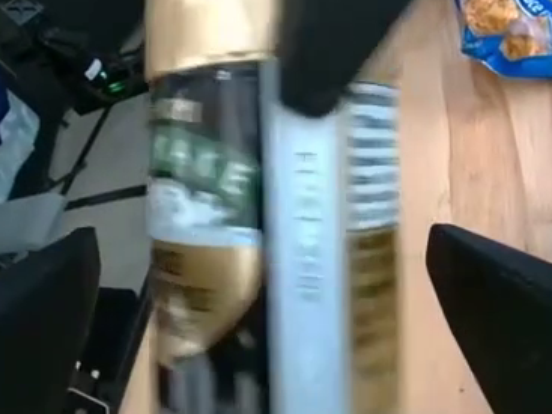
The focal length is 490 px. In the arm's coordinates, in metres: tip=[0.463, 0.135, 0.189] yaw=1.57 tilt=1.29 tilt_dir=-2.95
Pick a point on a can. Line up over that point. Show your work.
Can: pixel (263, 205)
Spot straight below the gripper: (276, 253)
Error right in the image ≈ 0.009 m (as if seen from straight overhead; perspective puts the point's pixel left of the landing spot)
Error up in the image ≈ -0.008 m (as if seen from straight overhead; perspective puts the point's pixel above the landing spot)
Image right, in the arm's axes = (cos(yaw), sin(yaw)) = (cos(1.57), sin(1.57)) = (0.001, 1.000)
Image up, in the arm's axes = (-sin(yaw), cos(yaw)) = (-1.000, 0.001)
Move = error right × image right + error up × image up = 0.009 × (0.001, 1.000) + (-0.008) × (-1.000, 0.001) = (0.008, 0.009) m
Goal = tip + move = (0.463, 0.135) + (0.008, 0.009) = (0.471, 0.144) m
Distance to move = √(0.008² + 0.009²) = 0.012 m
Lined up before moving (within 0.02 m)? 0.012 < 0.02, so yes
